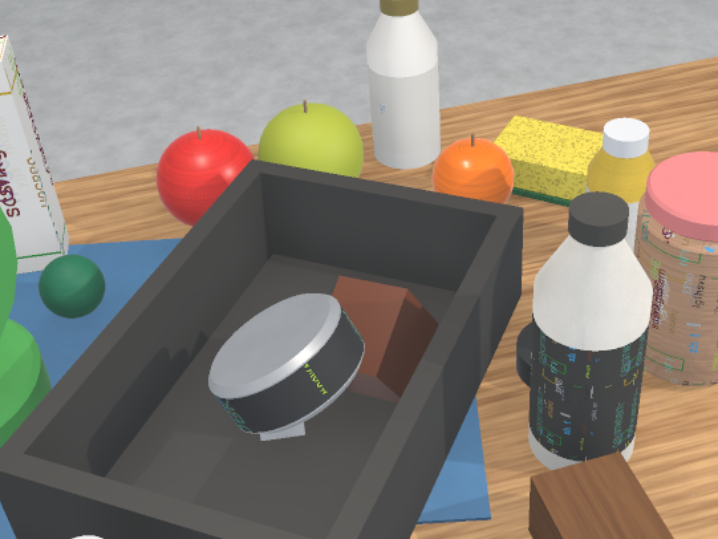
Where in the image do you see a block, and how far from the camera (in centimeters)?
(385, 335), 63.3 centimeters

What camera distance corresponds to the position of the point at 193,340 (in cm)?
72.0

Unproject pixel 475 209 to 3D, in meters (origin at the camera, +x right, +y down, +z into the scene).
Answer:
(0.076, -0.040, 0.711)

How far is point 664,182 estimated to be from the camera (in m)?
0.628

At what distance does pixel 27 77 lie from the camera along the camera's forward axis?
2.676m

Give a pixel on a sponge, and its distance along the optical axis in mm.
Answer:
(548, 158), 826 mm

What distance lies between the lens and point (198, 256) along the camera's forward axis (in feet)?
2.313

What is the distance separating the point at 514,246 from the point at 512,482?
0.158m

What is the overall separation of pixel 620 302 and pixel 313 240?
11.30 inches

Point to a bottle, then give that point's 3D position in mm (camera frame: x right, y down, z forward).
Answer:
(404, 81), at (35, -145, 842)

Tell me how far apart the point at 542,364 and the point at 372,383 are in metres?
0.106

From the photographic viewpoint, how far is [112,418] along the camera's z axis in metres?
0.647

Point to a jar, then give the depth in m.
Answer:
[705,263], 0.610 m

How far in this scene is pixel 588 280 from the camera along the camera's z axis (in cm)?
55.1

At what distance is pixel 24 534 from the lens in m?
0.598

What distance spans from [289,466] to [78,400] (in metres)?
0.128

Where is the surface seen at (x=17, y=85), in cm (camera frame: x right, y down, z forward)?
(-23.1, -12.5, 74.8)

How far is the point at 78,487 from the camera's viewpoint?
552 mm
